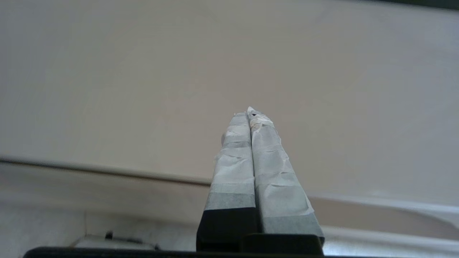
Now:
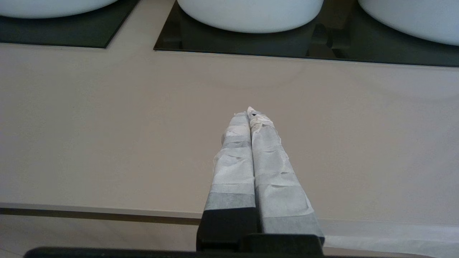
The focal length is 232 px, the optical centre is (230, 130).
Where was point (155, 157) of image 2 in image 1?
[152, 110]
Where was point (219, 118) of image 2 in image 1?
[227, 68]
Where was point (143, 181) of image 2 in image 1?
[140, 137]
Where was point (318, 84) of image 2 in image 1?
[347, 32]
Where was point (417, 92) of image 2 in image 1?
out of view
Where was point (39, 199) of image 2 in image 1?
[26, 151]
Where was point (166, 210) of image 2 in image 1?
[165, 171]
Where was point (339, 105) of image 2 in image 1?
[367, 61]
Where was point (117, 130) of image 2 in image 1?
[108, 76]
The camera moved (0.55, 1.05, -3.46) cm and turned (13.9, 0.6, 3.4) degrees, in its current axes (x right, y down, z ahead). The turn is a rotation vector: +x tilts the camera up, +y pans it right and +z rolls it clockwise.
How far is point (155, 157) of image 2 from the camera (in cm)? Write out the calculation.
Match in image 1: (152, 110)
Lens distortion: small
Without the rotation = (152, 110) rotated by (-13.9, -0.6, -3.4) degrees = (149, 171)
Disparity in y = 171 - 157 = 14 px
Pixels from centre = 171 - 130 = 41 px
Depth = (focal length * move down - pixels from centre * move ahead) / disparity = (232 * 1.05 - 41 * (-3.46)) / 14 = (243.6 - (-141.86)) / 14 = 385.46 / 14 = 27.5 cm
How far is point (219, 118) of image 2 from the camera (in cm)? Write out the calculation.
Match in image 1: (227, 68)
Lens distortion: small
Without the rotation = (227, 68) rotated by (-13.9, -0.6, -3.4) degrees = (223, 126)
Disparity in y = 126 - 118 = 8 px, too small to triangulate
Estimated depth ≈ 30.2 cm
